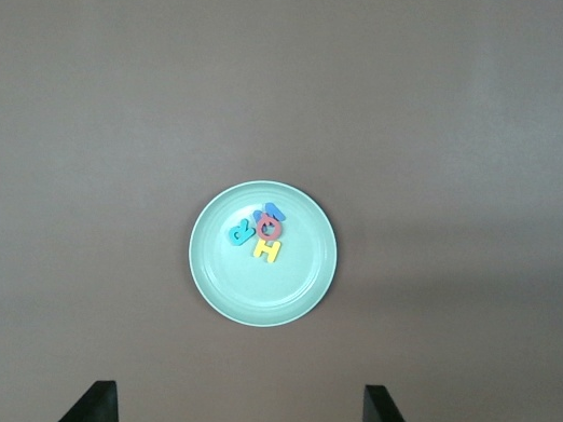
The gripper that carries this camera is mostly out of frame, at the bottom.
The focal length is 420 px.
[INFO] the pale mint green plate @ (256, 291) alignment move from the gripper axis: left: 0.3in and down: 1.5in
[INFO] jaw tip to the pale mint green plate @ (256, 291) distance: 16.9in
